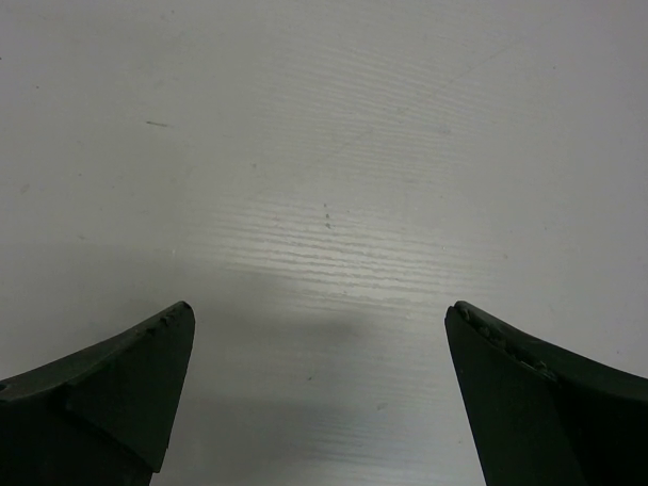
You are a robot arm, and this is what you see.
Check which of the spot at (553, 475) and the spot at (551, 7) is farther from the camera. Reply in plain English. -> My answer is the spot at (551, 7).
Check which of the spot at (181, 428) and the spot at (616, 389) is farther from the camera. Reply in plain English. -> My answer is the spot at (181, 428).
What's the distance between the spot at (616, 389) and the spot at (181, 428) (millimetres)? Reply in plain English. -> 180mm or so.
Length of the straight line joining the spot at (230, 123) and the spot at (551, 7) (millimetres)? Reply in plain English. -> Around 201mm.
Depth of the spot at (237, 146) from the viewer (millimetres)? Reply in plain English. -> Approximately 210mm.
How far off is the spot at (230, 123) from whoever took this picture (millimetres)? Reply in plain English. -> Maybe 210mm.
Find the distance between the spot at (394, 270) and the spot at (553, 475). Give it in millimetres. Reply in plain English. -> The distance is about 141mm.
